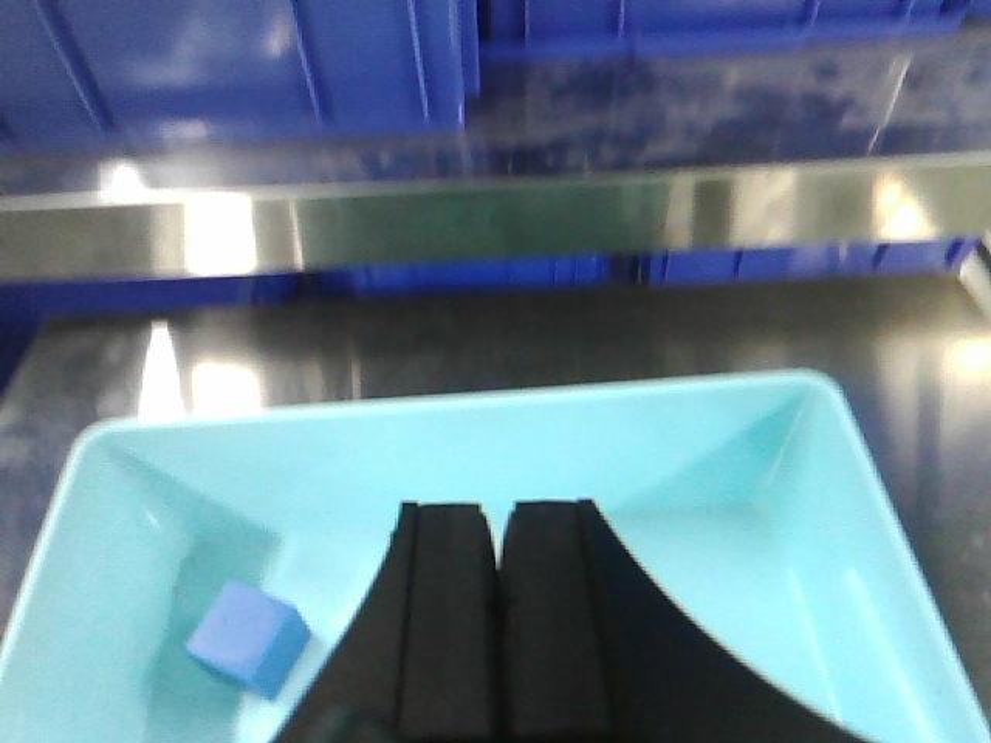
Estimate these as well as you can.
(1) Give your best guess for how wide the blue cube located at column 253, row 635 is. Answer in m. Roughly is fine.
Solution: 0.04 m.
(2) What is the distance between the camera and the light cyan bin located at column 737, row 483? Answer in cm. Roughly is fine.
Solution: 38 cm.
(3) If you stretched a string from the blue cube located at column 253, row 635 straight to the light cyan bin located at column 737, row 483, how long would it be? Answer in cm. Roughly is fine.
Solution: 23 cm.
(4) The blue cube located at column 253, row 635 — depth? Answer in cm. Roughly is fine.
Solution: 32 cm.
